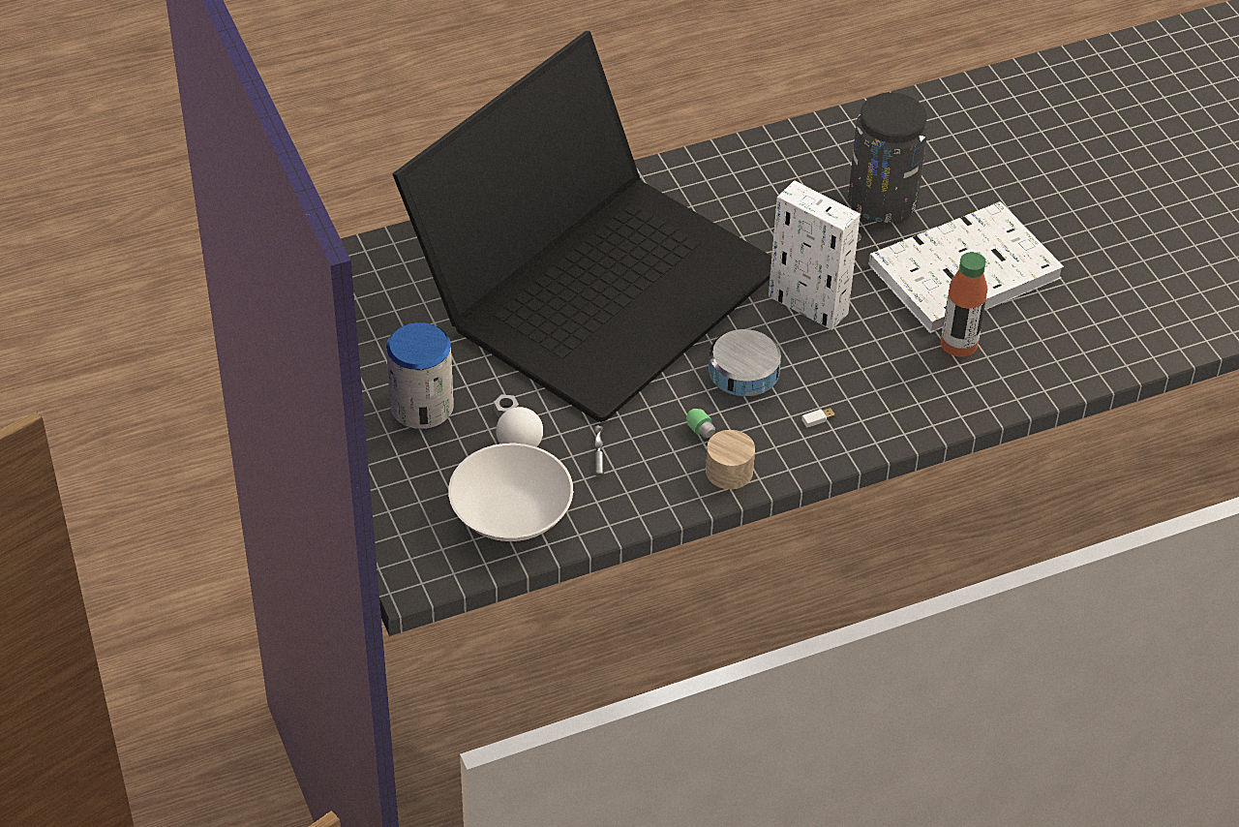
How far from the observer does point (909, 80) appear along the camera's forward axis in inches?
189.41

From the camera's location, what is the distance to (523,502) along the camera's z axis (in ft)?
9.437

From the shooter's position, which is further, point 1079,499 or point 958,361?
point 1079,499

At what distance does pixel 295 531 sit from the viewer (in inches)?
118.97

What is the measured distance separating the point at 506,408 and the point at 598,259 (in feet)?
0.899

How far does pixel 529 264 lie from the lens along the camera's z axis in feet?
10.241

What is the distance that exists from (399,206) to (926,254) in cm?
162.2

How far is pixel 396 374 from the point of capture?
2.893 m

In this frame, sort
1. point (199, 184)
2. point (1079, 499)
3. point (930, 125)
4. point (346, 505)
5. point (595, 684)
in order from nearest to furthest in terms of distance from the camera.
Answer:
point (346, 505)
point (199, 184)
point (930, 125)
point (595, 684)
point (1079, 499)

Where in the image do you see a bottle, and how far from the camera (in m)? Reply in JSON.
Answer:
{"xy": [965, 306], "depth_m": 2.986}

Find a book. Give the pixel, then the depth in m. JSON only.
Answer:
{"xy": [939, 254], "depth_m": 3.138}

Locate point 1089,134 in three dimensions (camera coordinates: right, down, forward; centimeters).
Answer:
(61.8, -36.7, 332.6)

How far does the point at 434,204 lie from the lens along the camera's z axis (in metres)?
2.993

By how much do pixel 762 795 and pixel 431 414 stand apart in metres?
0.583

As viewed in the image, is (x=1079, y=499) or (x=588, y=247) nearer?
(x=588, y=247)

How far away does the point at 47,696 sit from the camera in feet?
10.829

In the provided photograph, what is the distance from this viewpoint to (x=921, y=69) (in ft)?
15.861

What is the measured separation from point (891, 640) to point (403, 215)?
2084mm

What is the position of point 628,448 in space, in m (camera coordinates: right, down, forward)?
(0.011, 0.041, 2.939)
